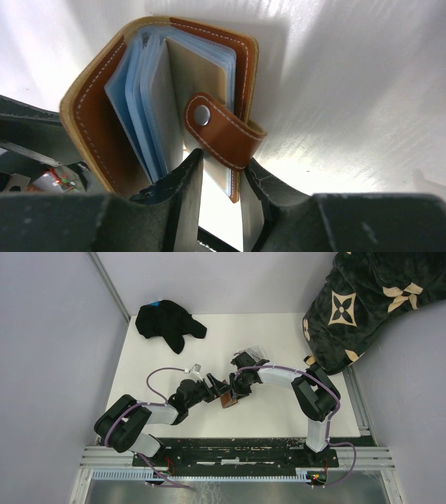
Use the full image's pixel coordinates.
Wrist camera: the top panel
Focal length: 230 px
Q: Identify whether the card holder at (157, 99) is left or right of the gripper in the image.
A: left
